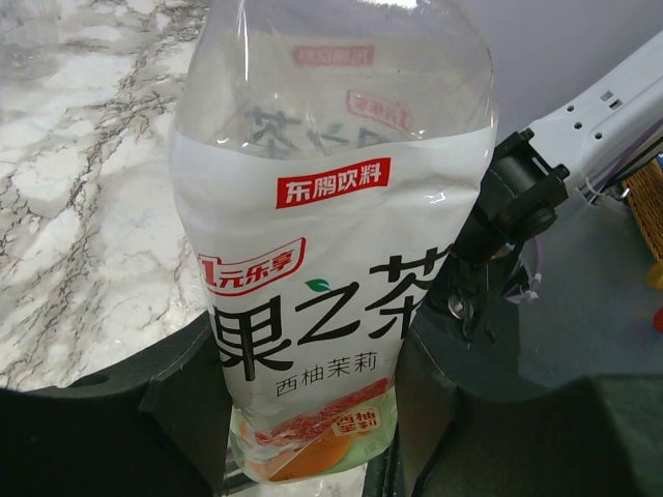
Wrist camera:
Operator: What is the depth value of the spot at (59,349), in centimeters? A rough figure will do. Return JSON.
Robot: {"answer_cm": 27}
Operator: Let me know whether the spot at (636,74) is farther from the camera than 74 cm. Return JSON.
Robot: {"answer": false}
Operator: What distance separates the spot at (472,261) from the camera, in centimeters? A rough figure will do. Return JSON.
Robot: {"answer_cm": 46}
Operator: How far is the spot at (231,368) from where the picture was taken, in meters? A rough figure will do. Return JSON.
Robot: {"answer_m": 0.11}
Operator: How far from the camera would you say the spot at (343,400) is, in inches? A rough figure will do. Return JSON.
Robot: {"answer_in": 5}
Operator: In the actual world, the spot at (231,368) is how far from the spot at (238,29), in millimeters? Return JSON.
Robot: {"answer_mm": 79}
